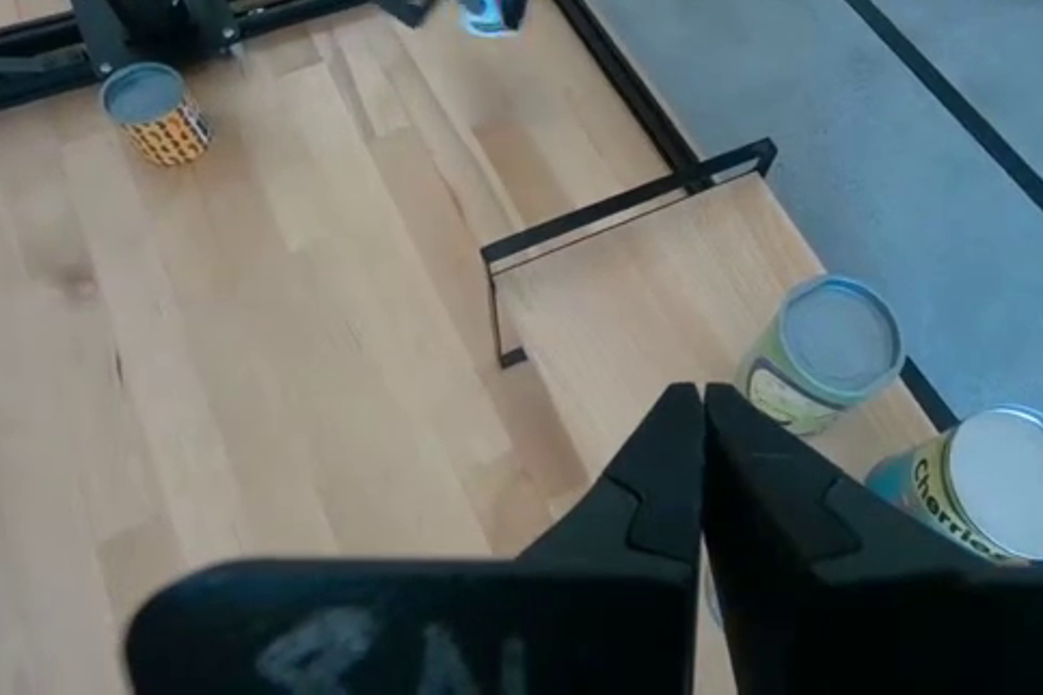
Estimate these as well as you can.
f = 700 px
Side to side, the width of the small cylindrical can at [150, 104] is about 5.7 cm.
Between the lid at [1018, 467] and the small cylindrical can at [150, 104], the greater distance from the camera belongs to the small cylindrical can.
